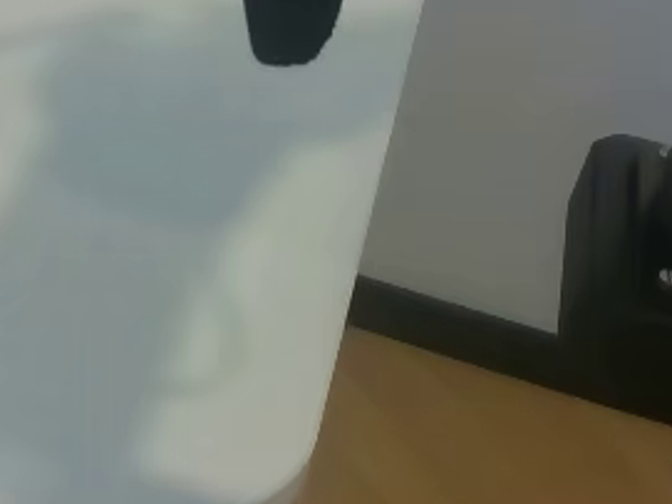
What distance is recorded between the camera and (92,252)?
350mm

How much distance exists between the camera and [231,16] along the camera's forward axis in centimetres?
42.1

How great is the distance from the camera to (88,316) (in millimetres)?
336

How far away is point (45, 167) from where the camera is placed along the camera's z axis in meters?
0.36
